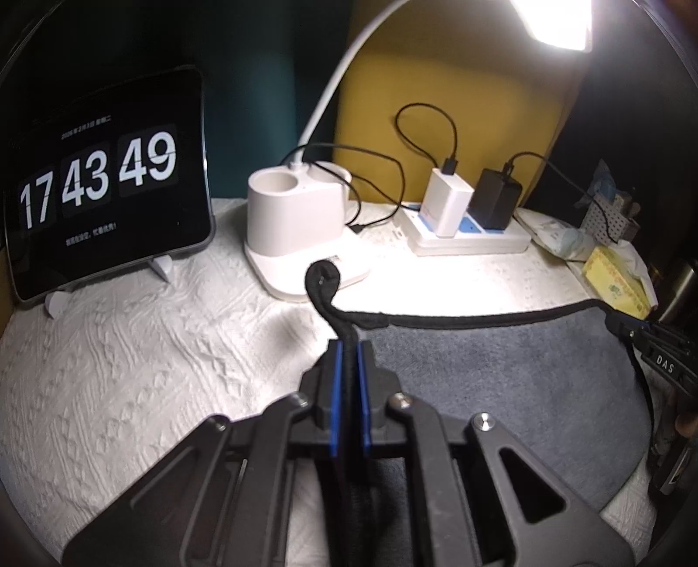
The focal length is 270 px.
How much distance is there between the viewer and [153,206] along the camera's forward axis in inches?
7.10

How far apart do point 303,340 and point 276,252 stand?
0.269 feet

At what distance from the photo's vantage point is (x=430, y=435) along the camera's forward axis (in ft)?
0.20

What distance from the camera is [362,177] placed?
0.29 m

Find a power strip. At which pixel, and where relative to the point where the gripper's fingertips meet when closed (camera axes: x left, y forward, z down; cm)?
(471, 236), offset (-14.0, 14.4, -8.5)

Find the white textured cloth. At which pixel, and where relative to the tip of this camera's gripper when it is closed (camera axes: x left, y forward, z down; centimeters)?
[131,349], offset (15.6, 1.0, 1.5)

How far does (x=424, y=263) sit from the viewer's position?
0.866ft

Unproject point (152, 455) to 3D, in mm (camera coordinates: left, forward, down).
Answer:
(113, 98, 101)

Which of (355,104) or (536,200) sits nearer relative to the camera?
(355,104)

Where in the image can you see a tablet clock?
(105,183)

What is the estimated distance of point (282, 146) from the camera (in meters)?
0.25

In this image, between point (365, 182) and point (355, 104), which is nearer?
point (355, 104)

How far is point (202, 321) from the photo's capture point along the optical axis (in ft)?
0.56

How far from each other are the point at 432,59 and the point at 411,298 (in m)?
0.24

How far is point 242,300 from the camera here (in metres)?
0.19

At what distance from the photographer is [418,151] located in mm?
274

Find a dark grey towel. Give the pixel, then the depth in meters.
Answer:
[502, 371], 0.130 meters

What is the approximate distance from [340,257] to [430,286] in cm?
8.6

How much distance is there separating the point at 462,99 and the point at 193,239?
0.988 feet

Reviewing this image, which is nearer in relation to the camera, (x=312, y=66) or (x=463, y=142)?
(x=312, y=66)

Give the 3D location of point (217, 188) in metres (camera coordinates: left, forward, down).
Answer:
(0.151, 0.270, -0.107)
